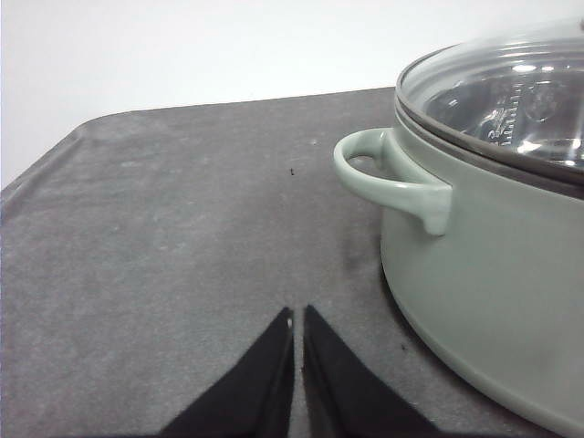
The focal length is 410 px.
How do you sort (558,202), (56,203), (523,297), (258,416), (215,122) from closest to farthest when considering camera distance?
(258,416) < (558,202) < (523,297) < (56,203) < (215,122)

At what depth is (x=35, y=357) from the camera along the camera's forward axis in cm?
27.6

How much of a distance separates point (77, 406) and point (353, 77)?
2.044ft

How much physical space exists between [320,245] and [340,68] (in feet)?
1.464

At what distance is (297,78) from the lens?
2.322ft

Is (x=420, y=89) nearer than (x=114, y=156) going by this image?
Yes

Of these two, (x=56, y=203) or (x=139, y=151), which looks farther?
(x=139, y=151)

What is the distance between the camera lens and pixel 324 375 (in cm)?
8.7

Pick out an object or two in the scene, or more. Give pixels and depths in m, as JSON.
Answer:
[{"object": "table", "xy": [164, 236], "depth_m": 0.384}]

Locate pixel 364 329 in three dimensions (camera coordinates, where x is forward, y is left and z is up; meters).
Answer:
(0.271, -0.040, -0.073)

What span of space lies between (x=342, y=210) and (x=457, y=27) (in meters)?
0.458

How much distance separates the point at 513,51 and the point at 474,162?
0.616 ft

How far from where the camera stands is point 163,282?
330mm

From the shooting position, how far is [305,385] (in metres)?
0.241

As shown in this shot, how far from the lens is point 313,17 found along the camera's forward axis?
65.7cm

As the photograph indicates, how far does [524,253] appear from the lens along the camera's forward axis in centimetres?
15.5

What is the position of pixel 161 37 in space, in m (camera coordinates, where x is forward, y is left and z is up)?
(0.668, 0.228, 0.289)

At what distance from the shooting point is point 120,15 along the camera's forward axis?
2.132 feet
